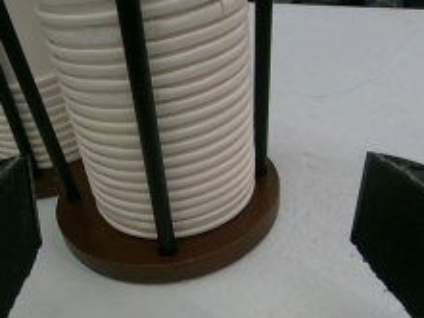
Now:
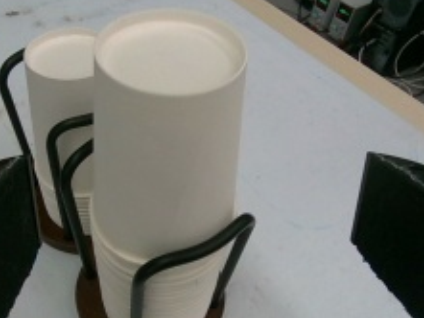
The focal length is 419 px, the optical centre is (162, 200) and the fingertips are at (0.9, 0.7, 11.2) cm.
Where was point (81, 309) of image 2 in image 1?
[69, 235]
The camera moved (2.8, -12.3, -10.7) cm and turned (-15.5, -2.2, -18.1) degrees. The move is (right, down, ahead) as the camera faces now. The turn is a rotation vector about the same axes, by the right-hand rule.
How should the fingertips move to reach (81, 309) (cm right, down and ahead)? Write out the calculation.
Match in image 1: (69, 235)
Lens distortion: small
Without the rotation = (69, 235) rotated by (15.5, 2.2, 18.1) degrees = (95, 94)
Shift in y = 94 - 309 = -215 px
Pixels from centre = 94 - 200 = -106 px
Depth = (focal length * move down - pixels from centre * move ahead) / shift = (419 * (-12.3) - (-106) * (-10.7)) / (-215) = (-5153.7 - 1134.2) / (-215) = -6287.9 / (-215) = 29.2 cm
Right of the camera = (x - centre x) * depth / focal length = (81 - 162) * 29.2 / 419 = -5.6 cm
Down from the camera = (y - centre y) * depth / focal length = (309 - 200) * 29.2 / 419 = 7.6 cm
Offset = (right, down, depth) - fingertips = (-5.6, 7.6, 29.2) - (0.9, 0.7, 11.2) = (-6.5, 6.9, 18.0) cm
Would closing now pinch that exact spot? no
